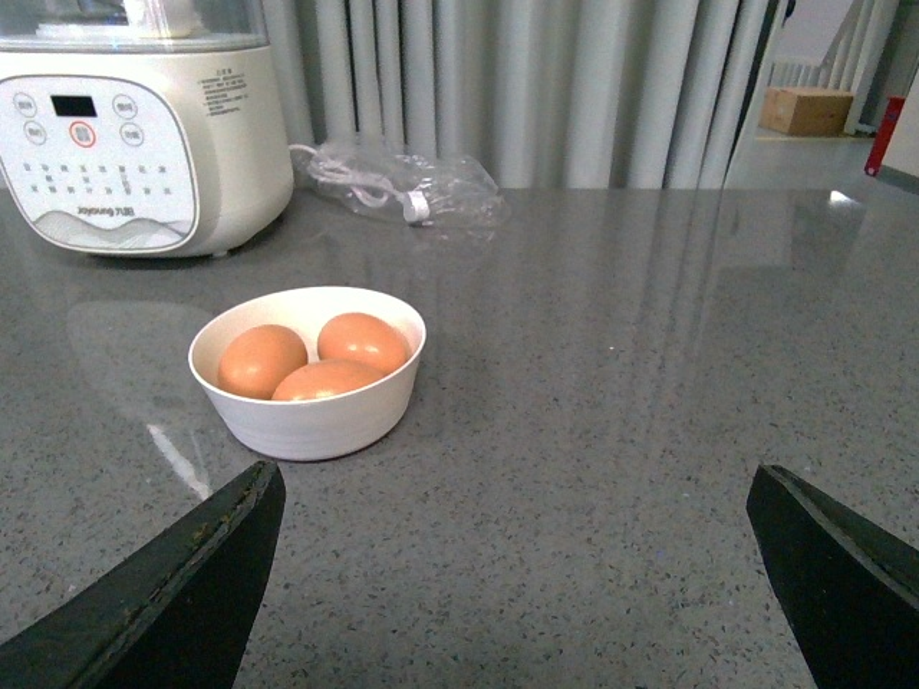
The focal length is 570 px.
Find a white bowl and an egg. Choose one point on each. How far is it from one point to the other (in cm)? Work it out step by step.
White bowl: pixel (313, 429), depth ≈ 25.5 cm
Egg: pixel (266, 352), depth ≈ 28.8 cm
Gap across the image ≈ 4.7 cm
Depth gap = 28.8 - 25.5 = 3.3 cm
Total distance = √(gap across the image² + depth gap²) = √(4.7² + 3.3²) = 5.7 cm
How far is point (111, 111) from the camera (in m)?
0.40
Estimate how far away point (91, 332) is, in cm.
39.1
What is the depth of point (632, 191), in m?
0.72
